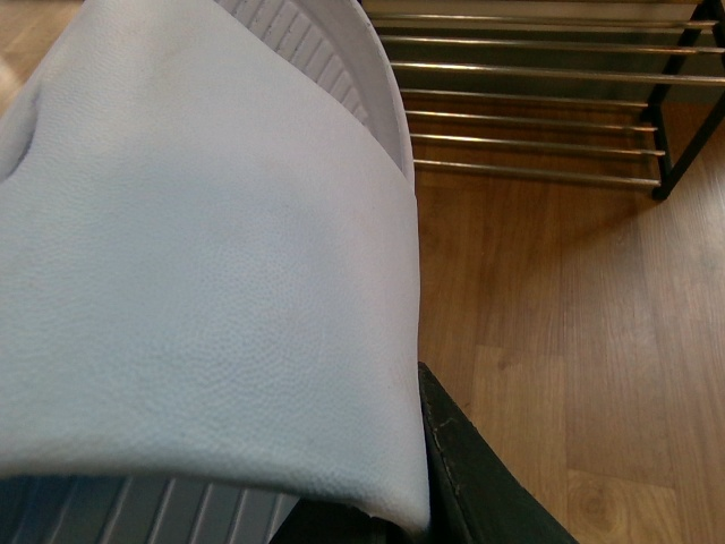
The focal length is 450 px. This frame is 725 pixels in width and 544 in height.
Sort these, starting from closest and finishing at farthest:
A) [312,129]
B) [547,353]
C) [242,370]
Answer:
1. [242,370]
2. [312,129]
3. [547,353]

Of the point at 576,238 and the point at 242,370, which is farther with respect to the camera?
the point at 576,238

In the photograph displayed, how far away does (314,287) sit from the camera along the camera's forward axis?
0.207 feet

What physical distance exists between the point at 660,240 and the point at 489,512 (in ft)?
2.192

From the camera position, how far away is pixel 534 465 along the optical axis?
47.7 cm

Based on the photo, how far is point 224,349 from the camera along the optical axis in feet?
0.186

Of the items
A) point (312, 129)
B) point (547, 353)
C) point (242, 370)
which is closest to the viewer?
point (242, 370)

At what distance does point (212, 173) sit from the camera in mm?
64

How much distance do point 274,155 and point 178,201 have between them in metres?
0.017

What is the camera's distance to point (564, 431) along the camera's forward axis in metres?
0.491

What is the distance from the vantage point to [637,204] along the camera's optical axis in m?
0.636

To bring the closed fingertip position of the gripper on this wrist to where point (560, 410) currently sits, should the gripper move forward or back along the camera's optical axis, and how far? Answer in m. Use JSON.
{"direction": "forward", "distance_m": 0.402}

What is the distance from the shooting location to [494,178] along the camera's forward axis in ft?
2.273

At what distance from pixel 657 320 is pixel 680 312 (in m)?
0.031

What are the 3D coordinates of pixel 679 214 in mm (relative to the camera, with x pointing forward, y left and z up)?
(618, -438, 87)

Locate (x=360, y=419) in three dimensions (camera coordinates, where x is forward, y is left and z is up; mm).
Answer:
(63, 0, -20)

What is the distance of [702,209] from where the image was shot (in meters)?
0.618

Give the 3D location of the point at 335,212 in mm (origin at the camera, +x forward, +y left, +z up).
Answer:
(71, 4, 10)

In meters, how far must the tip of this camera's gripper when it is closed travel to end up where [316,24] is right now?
0.089

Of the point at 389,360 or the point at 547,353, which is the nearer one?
the point at 389,360

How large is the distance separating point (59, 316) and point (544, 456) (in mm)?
518

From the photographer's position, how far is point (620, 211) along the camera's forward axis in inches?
24.94

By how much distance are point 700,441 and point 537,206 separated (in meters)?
0.348

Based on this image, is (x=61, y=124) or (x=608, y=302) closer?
(x=61, y=124)

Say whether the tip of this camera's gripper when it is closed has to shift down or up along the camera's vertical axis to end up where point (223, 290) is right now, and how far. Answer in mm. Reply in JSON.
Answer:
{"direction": "up", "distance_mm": 21}

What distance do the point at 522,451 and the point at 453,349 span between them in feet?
0.448

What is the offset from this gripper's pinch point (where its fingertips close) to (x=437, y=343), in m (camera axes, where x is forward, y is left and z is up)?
(0.463, -0.086, -0.060)
